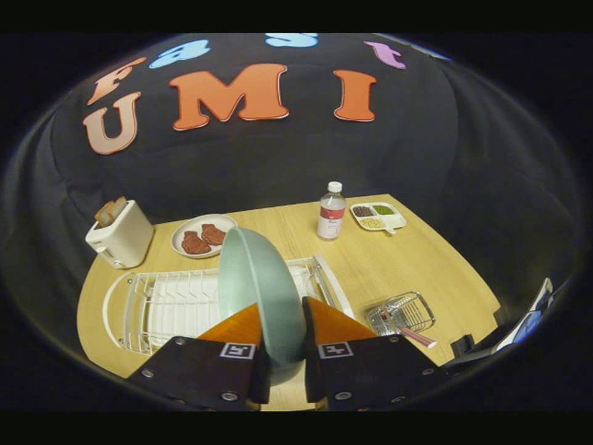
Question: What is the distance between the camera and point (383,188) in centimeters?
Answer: About 74.1 centimetres from the camera.

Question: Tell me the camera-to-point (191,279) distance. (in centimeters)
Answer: 40.3 centimetres or so.

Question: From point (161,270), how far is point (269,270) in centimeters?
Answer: 47.0 centimetres

